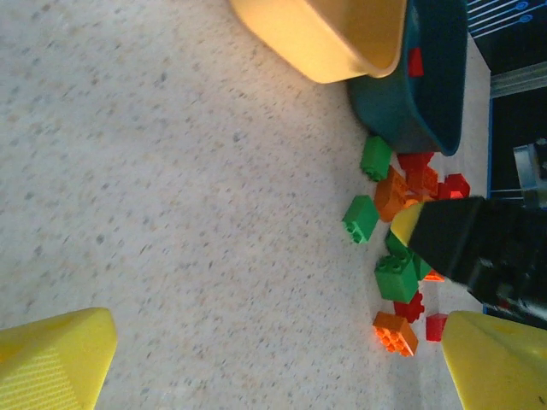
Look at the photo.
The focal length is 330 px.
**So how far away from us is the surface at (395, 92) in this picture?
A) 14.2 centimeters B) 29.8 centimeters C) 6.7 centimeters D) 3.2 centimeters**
B

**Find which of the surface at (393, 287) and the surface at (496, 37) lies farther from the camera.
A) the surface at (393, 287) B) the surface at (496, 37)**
B

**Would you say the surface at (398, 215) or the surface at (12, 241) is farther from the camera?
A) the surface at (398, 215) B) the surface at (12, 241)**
A

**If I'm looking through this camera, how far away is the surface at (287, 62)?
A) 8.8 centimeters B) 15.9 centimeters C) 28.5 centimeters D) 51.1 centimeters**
C

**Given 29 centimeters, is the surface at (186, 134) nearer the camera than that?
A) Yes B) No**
A

